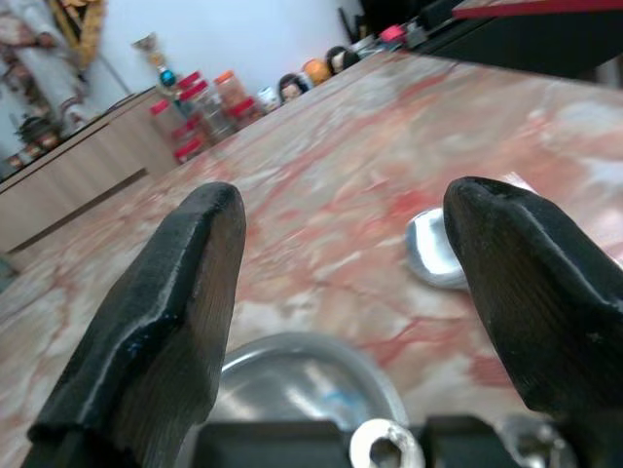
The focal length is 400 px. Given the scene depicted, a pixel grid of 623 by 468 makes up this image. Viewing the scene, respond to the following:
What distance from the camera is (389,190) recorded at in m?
0.34

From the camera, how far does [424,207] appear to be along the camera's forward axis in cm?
28.6

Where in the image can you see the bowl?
(292,376)

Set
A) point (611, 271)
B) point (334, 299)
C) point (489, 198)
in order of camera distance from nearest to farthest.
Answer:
point (611, 271)
point (489, 198)
point (334, 299)

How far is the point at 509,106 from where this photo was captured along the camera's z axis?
0.34 meters

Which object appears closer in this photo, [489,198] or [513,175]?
[489,198]

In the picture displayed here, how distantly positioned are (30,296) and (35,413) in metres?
0.40

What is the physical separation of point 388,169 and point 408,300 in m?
0.18

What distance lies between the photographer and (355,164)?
16.38 inches

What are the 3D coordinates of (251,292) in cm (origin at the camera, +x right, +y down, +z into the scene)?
(-4.7, 4.9, 31.4)

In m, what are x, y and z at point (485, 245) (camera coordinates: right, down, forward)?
(0.035, 0.003, 0.080)

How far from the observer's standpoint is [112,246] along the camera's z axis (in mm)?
662

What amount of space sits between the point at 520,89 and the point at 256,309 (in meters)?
0.30

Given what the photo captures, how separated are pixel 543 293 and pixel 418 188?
10.21 inches

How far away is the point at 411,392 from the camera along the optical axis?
0.17 metres

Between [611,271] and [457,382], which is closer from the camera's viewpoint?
[611,271]

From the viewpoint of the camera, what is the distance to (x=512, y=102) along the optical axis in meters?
0.34

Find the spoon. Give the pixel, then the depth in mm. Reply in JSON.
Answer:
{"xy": [433, 249], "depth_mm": 221}

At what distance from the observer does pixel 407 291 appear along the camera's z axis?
0.23 metres
